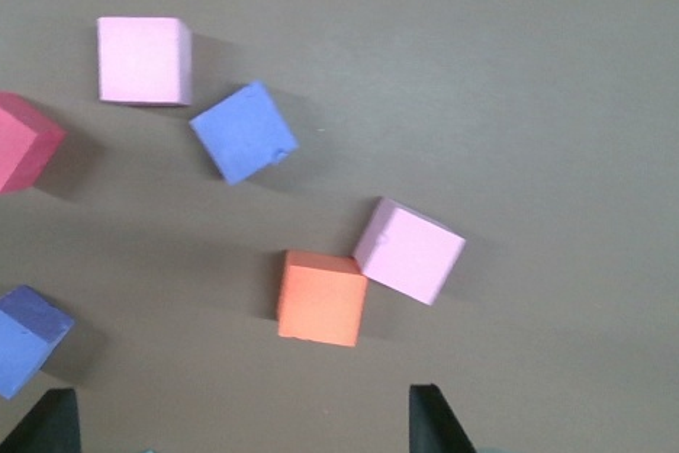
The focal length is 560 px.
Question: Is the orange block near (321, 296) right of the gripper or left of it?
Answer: right

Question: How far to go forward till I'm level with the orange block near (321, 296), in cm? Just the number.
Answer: 27.3

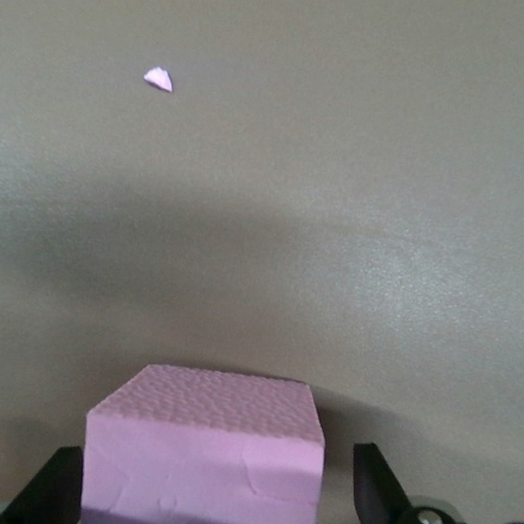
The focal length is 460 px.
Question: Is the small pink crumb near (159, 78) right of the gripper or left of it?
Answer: left

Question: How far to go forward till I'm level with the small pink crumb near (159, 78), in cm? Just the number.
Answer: 1.7

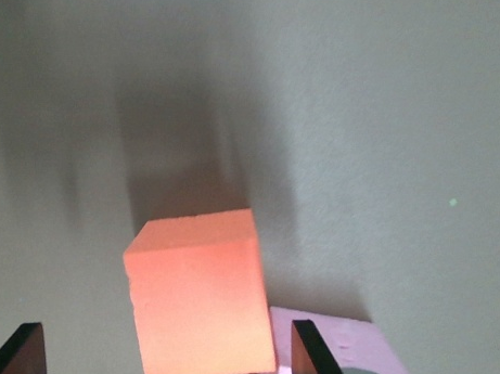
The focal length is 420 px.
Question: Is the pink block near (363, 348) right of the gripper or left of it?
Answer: right

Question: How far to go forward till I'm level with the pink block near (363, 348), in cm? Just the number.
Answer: 3.1

